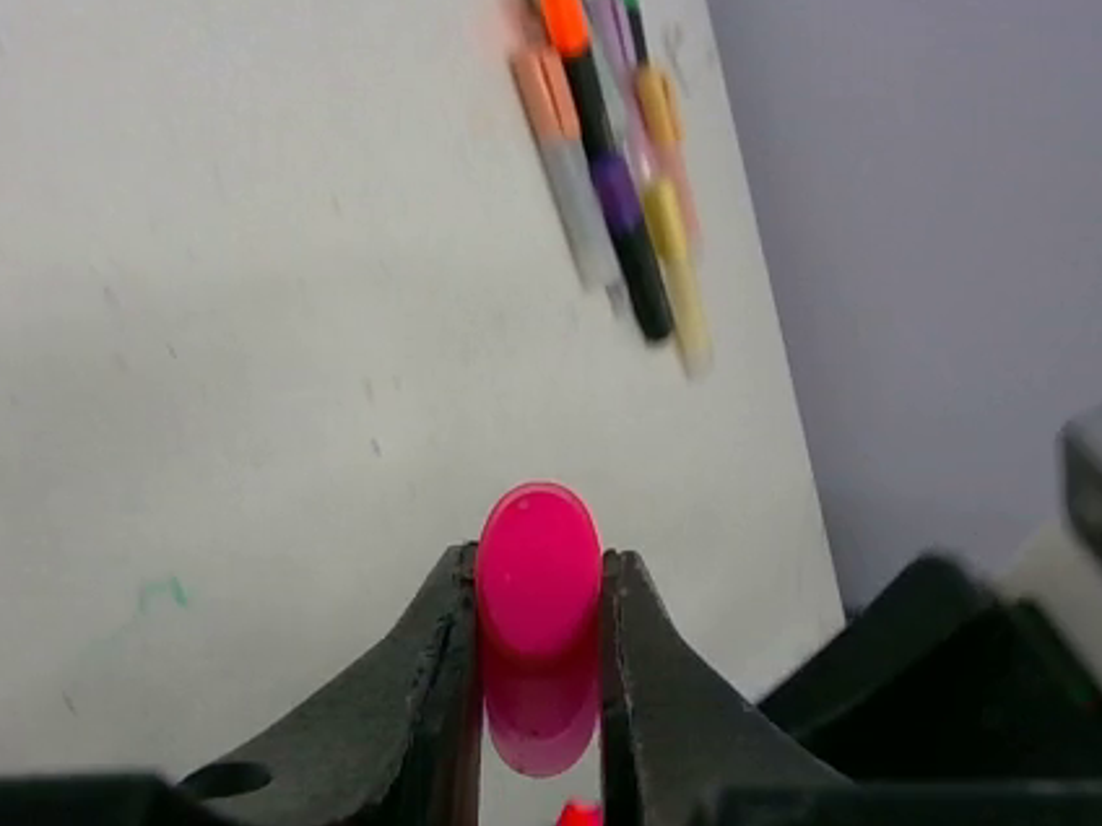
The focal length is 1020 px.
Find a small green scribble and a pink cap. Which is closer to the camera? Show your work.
Small green scribble: pixel (162, 590), depth ~ 26.9 cm
Pink cap: pixel (536, 557), depth ~ 12.6 cm
Comparison: 12.6 < 26.9
Closer: pink cap
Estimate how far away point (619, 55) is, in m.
0.559
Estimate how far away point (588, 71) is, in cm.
50.2
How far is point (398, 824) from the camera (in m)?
0.076
